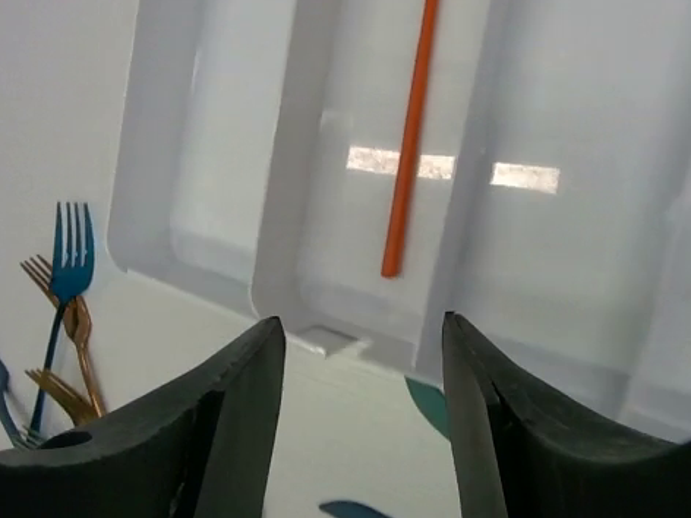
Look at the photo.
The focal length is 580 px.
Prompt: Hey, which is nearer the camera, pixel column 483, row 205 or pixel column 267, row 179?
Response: Pixel column 483, row 205

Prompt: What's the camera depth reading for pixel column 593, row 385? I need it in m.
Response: 0.227 m

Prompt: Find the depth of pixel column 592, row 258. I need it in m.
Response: 0.224 m

